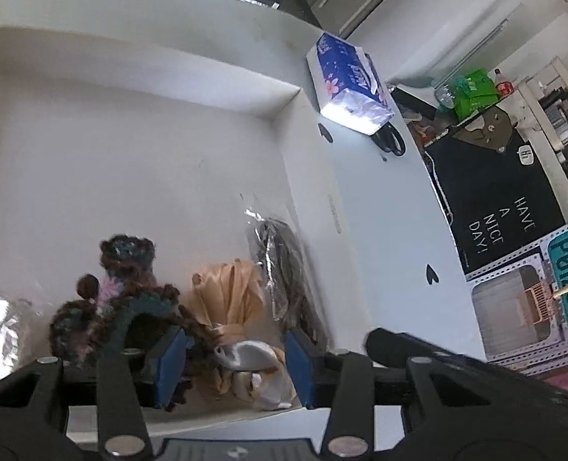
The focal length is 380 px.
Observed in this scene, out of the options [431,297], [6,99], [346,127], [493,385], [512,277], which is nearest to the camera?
[493,385]

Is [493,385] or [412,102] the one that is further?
[412,102]

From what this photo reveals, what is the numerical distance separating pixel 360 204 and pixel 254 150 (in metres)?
0.132

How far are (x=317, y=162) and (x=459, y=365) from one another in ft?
0.818

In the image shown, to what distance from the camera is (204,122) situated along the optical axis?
0.318 metres

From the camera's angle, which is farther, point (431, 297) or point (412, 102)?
point (412, 102)

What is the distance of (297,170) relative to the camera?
0.341 m

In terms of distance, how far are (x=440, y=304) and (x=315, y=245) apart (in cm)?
20.0

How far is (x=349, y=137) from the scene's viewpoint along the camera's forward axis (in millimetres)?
445

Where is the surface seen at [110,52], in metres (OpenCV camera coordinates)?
(-0.131, -0.142, 0.251)

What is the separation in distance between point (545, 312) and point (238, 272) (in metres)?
1.311

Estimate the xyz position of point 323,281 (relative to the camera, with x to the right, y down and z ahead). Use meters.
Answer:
(0.032, 0.041, 0.303)

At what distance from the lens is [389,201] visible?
0.435m

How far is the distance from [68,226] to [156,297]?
3.71 inches

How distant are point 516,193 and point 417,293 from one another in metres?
1.207

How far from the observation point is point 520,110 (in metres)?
1.276

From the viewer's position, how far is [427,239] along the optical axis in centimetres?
45.1

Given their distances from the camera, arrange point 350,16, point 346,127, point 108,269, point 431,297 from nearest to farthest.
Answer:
point 108,269 → point 431,297 → point 346,127 → point 350,16

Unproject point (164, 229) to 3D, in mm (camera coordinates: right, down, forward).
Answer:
(-83, -1, 252)

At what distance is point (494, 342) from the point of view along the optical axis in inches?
49.00

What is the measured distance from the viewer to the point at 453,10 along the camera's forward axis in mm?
1394

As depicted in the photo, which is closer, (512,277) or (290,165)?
(290,165)

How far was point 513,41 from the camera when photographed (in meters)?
1.523
